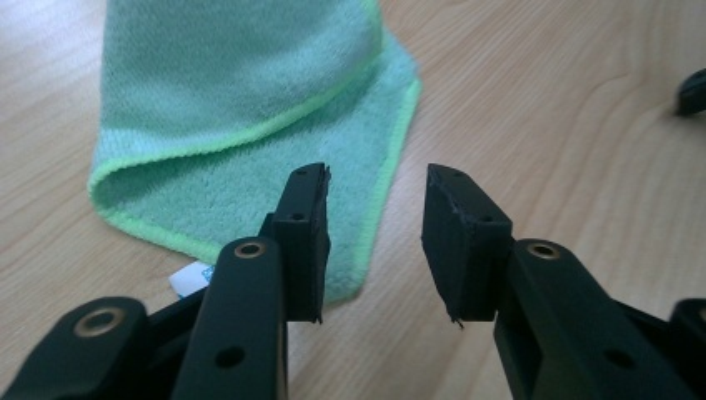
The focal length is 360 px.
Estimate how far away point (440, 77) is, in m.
0.192
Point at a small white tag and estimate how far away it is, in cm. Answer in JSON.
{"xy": [190, 279], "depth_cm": 13.0}
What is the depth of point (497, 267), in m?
0.078
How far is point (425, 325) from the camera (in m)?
0.131
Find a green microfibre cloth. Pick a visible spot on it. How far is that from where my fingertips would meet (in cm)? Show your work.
Where the fingertips would meet: pixel (385, 220), depth ≈ 11.2 cm
Green microfibre cloth: pixel (258, 87), depth ≈ 15.2 cm
Forward = object depth - fingertip depth = 15.2 - 11.2 = 4.0 cm
Right of the fingertips ≈ -5.0 cm
Down from the fingertips ≈ -5.4 cm
Total distance = √(forward² + right² + down²) = √(4.0² + (-5.0)² + (-5.4)²) = 8.4 cm
